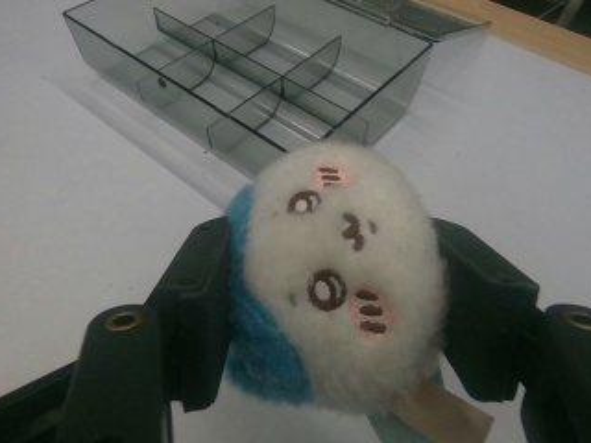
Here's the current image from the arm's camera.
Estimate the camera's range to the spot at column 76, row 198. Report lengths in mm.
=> 208 mm
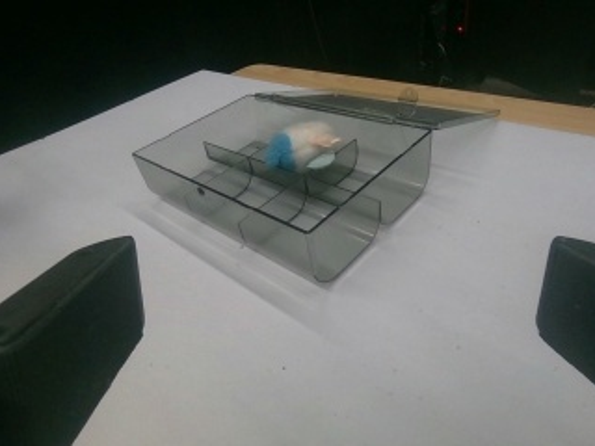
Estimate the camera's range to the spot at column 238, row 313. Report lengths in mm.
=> 222 mm
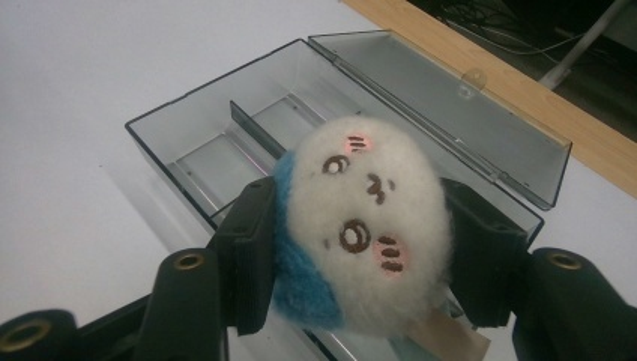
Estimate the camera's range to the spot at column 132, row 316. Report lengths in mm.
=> 61 mm
